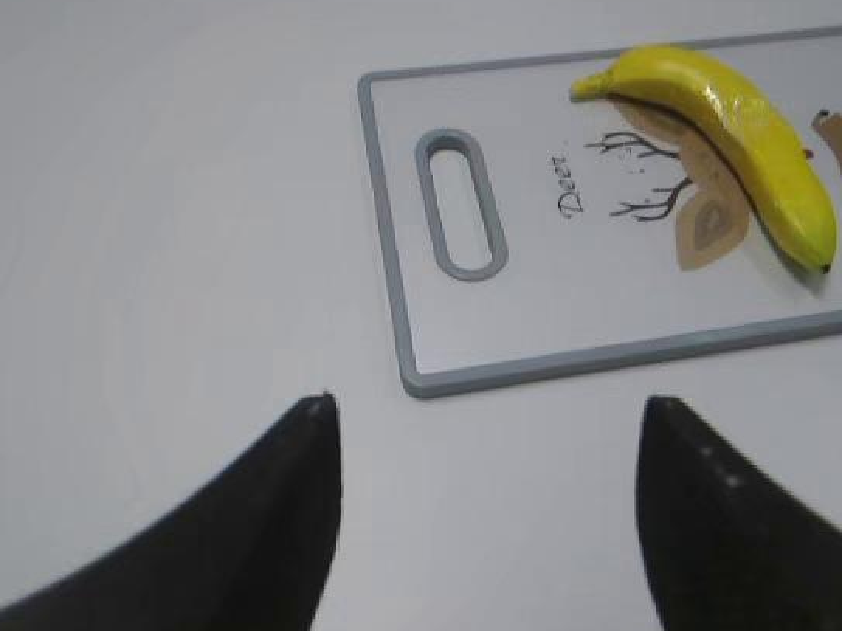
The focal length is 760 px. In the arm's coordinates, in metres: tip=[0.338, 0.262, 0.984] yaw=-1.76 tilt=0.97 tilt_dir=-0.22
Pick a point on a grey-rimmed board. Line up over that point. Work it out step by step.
Grey-rimmed board: at (425, 321)
Going straight down, the gripper lands: below the image
Gap right in the image ~ -0.017 m
Gap up in the image ~ 0.154 m
Image right, in the arm's axes = (cos(yaw), sin(yaw)) = (cos(-1.76), sin(-1.76)) = (-0.188, -0.982)
Image up, in the arm's axes = (-sin(yaw), cos(yaw)) = (0.982, -0.188)
Move = gap right * image right + gap up * image up = -0.017 * (-0.188, -0.982) + 0.154 * (0.982, -0.188) = (0.154, -0.012) m
Goal = tip + move = (0.338, 0.262) + (0.154, -0.012) = (0.492, 0.250) m
Distance to move = sqrt(0.154**2 + (-0.012)**2) = 0.154 m
Lined up already (within 0.02 m)? 0.154 >= 0.02, so no
